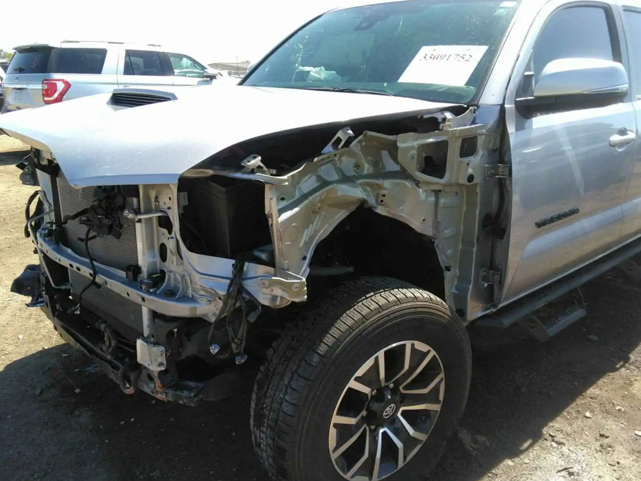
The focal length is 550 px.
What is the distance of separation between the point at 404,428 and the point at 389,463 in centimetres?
16

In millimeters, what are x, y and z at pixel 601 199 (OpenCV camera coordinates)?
(1575, -228, 3101)

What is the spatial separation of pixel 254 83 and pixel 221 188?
161 centimetres

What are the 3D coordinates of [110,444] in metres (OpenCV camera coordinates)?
(-1.04, 1.01, 2.70)

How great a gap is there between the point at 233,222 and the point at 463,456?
1.63 metres

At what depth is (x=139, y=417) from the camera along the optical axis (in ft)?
9.49

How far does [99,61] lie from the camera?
32.0 feet

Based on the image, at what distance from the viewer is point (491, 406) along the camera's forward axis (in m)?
3.07

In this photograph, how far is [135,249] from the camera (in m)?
2.18

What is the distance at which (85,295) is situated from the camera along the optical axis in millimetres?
2695

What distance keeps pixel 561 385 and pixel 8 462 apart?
9.88 feet

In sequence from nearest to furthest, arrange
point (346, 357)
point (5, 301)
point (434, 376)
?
1. point (346, 357)
2. point (434, 376)
3. point (5, 301)

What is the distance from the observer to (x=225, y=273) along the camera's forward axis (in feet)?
6.38

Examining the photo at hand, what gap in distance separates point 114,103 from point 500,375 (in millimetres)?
2669

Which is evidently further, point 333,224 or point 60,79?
point 60,79

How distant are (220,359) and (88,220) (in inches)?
30.6

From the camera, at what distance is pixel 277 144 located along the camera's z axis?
2277 millimetres

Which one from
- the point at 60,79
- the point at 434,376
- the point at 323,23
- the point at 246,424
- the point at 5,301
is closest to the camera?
the point at 434,376

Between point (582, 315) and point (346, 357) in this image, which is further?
point (582, 315)

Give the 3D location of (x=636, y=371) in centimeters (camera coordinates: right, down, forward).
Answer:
(200, 83, 348)

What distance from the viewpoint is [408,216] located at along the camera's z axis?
7.49 feet

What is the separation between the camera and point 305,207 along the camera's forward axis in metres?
1.93

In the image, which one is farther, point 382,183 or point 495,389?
point 495,389
